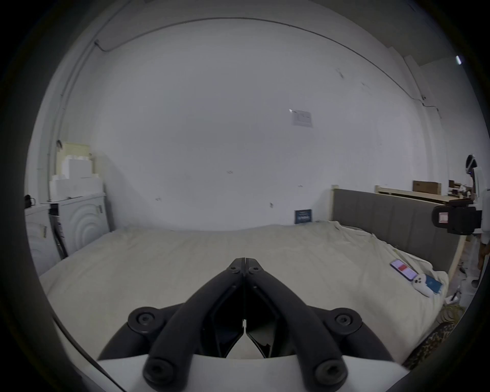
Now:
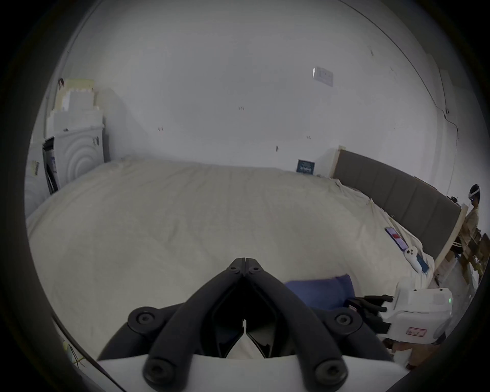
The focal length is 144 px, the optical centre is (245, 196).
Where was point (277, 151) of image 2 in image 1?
[272, 207]
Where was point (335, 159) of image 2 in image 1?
[331, 200]
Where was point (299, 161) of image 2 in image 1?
[296, 212]
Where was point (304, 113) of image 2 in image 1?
[292, 164]
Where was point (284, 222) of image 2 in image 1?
hidden
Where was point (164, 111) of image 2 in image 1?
[160, 182]
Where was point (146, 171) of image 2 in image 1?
[149, 245]
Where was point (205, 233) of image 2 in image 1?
hidden
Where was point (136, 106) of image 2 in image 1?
[134, 176]
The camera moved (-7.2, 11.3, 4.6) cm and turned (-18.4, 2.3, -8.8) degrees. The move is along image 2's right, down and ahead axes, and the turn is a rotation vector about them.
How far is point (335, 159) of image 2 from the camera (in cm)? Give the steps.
Same point in image 1: (331, 200)
Lens distortion: too large to triangulate
Depth ≈ 115.2 cm
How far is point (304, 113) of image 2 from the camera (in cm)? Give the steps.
Same point in image 1: (292, 164)
Lens distortion: too large to triangulate
Depth ≈ 102.7 cm
